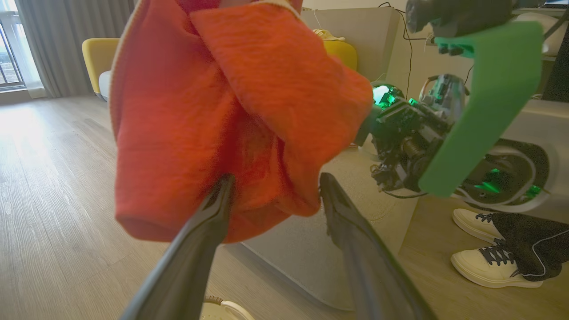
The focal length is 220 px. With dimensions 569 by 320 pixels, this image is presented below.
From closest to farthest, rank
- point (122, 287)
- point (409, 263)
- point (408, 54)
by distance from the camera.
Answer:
point (122, 287), point (409, 263), point (408, 54)

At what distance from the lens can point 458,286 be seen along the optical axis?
63.5 centimetres

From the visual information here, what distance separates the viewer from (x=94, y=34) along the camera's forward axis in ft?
8.46

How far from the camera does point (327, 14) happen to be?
56.31 inches

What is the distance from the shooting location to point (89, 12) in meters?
2.47

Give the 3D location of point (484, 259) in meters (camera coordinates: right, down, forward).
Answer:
(0.626, 0.328, 0.643)

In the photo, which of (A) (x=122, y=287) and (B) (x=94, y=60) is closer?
(A) (x=122, y=287)

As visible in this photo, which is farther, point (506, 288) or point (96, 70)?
point (96, 70)

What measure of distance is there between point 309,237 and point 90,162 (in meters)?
1.34

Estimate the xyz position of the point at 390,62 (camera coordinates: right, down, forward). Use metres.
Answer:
(0.738, -0.628, 1.471)

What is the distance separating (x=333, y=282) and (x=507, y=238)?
639 millimetres

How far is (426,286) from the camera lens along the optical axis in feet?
2.09

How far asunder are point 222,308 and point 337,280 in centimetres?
23.3

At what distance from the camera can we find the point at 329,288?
0.45 metres

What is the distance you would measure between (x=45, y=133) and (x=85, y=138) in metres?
0.38

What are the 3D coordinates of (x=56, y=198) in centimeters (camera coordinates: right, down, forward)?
(-96.7, 19.2, 89.5)

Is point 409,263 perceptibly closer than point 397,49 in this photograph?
Yes

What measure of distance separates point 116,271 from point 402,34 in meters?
1.84

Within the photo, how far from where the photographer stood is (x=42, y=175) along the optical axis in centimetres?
104.0

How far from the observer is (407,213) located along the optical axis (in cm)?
49.9

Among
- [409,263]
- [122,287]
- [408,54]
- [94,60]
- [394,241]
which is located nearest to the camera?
[394,241]

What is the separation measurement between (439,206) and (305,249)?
85.9 centimetres

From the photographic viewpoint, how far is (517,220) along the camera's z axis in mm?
612
